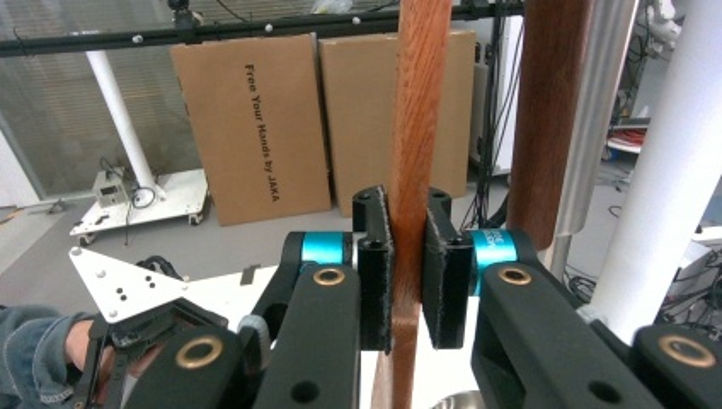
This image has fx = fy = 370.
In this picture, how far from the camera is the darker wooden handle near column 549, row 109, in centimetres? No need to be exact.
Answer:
11 centimetres
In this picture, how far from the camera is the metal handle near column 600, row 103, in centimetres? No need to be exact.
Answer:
13 centimetres
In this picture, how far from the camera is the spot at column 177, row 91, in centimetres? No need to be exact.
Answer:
247 centimetres
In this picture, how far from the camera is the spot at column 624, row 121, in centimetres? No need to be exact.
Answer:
256 centimetres
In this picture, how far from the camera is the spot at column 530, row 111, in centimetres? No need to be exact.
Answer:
11 centimetres
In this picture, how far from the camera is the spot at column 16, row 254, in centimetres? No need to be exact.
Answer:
199 centimetres
